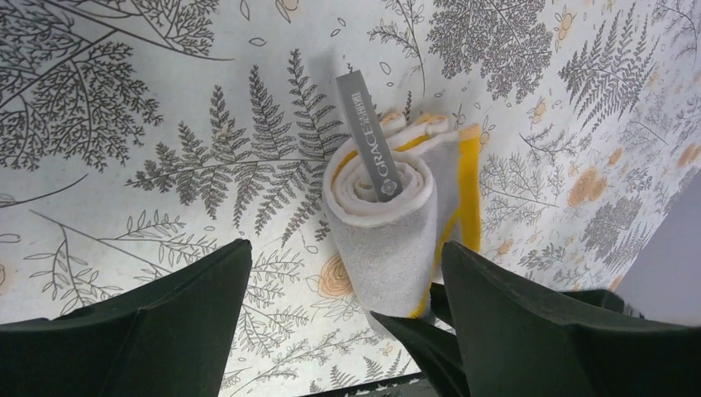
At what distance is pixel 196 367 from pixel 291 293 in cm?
12.1

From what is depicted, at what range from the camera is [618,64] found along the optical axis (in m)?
0.304

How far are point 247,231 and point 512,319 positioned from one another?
13.5 cm

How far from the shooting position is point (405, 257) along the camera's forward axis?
0.177 meters

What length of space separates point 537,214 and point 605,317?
30.6cm

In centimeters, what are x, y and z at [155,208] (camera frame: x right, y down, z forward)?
(-8.5, 0.3, 15.4)

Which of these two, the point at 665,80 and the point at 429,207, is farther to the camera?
the point at 665,80

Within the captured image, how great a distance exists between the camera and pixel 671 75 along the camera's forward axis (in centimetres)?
36.9

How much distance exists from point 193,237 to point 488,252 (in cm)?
25.8

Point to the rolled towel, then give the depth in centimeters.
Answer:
(384, 241), 16.6 centimeters

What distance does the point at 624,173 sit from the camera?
42.1 centimetres

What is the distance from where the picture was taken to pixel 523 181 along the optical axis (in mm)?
306

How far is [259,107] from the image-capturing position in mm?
158

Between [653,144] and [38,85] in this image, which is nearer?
[38,85]

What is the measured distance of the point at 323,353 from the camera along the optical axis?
0.264m

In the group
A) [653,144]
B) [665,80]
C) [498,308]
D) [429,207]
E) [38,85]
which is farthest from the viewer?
[653,144]

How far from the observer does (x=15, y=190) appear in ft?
0.411

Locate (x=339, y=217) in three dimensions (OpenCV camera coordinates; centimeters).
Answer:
(-0.6, 0.7, 16.3)
